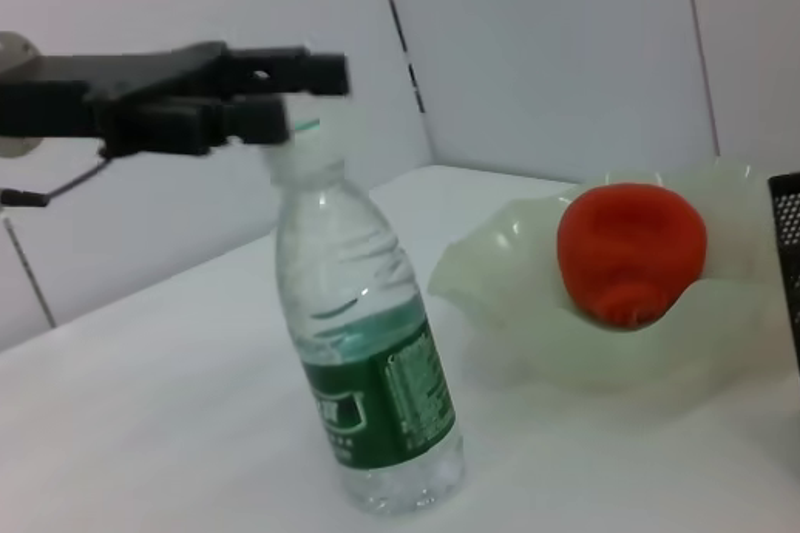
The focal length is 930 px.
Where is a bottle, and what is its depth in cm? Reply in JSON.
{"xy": [349, 294], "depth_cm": 39.0}
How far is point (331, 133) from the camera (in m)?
0.386
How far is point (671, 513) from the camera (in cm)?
37.7
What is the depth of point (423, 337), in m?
0.410
